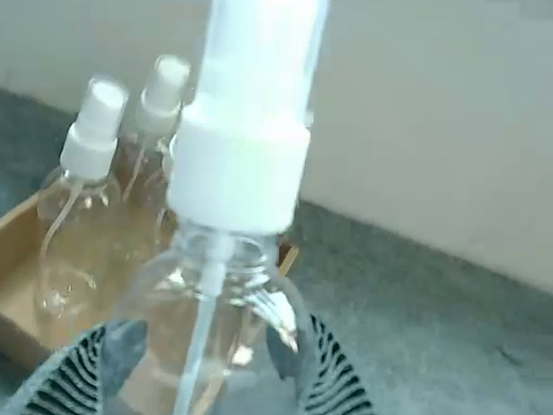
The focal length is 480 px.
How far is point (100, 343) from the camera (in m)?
0.107
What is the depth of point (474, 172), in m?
0.392
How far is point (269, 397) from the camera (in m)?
0.096
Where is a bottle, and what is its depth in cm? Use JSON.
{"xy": [78, 199], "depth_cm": 23.8}
